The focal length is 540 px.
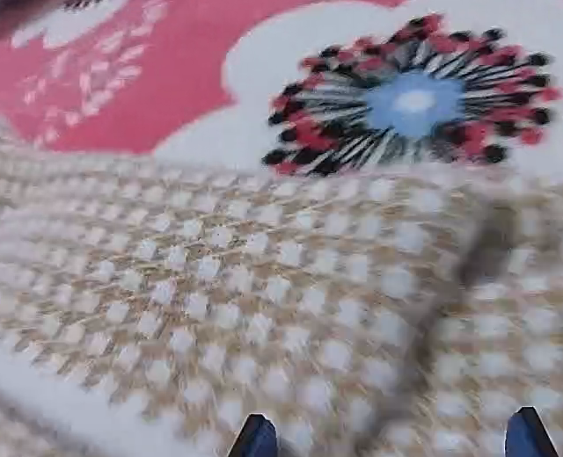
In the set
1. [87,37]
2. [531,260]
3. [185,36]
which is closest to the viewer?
[531,260]

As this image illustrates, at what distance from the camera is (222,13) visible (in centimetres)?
36.3

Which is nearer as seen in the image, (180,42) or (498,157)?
(498,157)

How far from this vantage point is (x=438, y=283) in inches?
5.63

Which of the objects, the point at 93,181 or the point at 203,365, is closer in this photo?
the point at 203,365

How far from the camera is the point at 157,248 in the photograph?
184mm

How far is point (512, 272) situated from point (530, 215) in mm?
20

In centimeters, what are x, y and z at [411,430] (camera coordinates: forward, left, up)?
(12.9, -3.2, -5.2)

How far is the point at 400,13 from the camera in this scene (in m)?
0.294

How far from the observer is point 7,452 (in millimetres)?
158

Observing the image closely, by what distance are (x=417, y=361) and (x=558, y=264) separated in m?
0.050

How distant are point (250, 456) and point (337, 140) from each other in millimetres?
167

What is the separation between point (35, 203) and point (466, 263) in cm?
18.8

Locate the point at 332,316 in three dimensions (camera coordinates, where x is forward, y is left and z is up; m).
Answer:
(0.143, -0.014, -0.024)

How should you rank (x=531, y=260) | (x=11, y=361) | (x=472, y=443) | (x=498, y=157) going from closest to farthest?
(x=472, y=443)
(x=531, y=260)
(x=11, y=361)
(x=498, y=157)

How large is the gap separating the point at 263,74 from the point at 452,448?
0.756 feet

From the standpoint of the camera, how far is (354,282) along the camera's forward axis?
14.6cm

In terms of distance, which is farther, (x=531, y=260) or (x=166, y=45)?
(x=166, y=45)

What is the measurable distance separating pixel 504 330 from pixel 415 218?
0.040 m

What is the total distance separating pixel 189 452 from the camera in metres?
0.133

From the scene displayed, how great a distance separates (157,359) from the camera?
0.156m

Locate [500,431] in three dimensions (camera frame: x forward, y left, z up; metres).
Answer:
(0.120, -0.053, -0.051)

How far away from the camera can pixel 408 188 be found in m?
0.158
